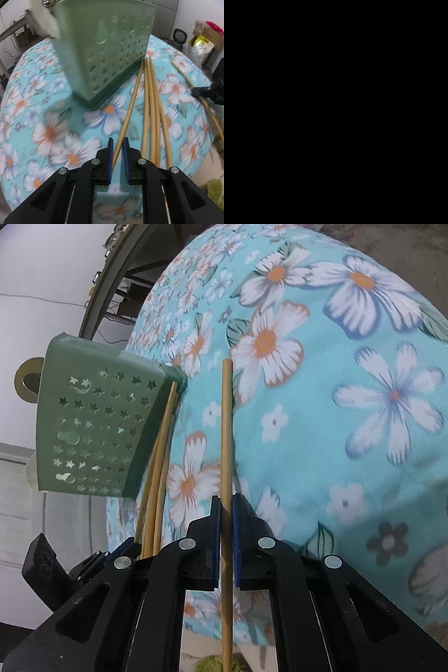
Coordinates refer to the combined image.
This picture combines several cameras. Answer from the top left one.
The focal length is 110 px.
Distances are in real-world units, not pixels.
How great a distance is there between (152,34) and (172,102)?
2.095 metres

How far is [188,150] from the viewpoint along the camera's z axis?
12.0 cm

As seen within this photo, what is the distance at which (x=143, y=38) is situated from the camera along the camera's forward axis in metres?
0.160

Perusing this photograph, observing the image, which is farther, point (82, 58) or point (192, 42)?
point (192, 42)

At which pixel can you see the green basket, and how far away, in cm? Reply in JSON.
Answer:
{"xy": [106, 51], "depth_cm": 10.9}

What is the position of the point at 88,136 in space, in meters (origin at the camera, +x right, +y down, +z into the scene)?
(-0.030, 0.031, 0.130)

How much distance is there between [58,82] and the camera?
7.30 inches

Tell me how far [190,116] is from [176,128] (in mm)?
43

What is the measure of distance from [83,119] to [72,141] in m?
0.034

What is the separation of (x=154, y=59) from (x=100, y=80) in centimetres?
17.2

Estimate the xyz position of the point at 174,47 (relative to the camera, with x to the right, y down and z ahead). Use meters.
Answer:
(0.968, -1.042, 1.221)

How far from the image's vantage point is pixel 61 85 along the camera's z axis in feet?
0.589

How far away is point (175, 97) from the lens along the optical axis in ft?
0.539

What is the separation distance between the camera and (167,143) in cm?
12.1

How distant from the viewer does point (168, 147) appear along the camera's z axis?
0.119 m

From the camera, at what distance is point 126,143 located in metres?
0.103

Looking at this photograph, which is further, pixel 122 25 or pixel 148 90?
pixel 148 90
